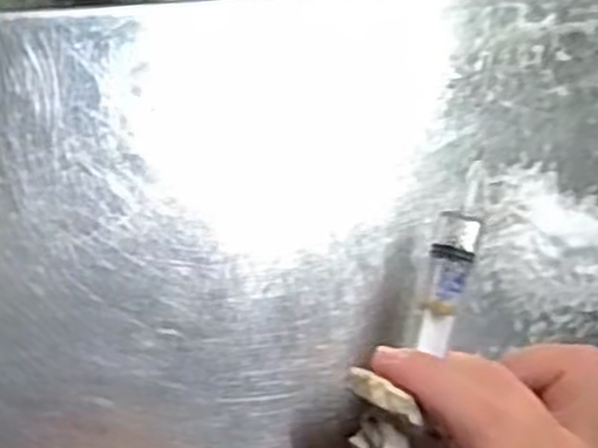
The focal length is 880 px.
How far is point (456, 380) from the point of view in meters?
0.313

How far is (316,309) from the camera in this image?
0.366 meters

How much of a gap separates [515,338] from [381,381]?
94mm

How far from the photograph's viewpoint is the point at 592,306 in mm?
398

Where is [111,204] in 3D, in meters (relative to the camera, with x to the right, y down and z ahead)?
(-0.076, -0.008, 0.348)

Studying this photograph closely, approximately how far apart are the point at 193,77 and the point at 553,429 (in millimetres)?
189

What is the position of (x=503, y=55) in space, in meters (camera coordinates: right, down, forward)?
(0.086, -0.073, 0.403)

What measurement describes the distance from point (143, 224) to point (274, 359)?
0.075 metres

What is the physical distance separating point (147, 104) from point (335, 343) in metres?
0.123

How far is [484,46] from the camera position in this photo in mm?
400

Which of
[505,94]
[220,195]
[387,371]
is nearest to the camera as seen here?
[387,371]

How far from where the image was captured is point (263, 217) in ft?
1.194

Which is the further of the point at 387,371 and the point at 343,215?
the point at 343,215

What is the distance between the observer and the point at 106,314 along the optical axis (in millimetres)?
341

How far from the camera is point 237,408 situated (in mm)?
353

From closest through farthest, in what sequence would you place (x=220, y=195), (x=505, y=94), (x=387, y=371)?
(x=387, y=371), (x=220, y=195), (x=505, y=94)

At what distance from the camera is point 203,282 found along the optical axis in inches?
13.97

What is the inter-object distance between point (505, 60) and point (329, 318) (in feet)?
0.453

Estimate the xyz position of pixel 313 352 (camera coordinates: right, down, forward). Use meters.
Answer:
(0.004, 0.052, 0.364)

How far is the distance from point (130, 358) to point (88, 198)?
6.6cm

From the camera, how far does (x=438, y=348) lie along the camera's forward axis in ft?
1.086

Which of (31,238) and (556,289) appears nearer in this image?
(31,238)

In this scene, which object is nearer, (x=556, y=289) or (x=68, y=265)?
(x=68, y=265)
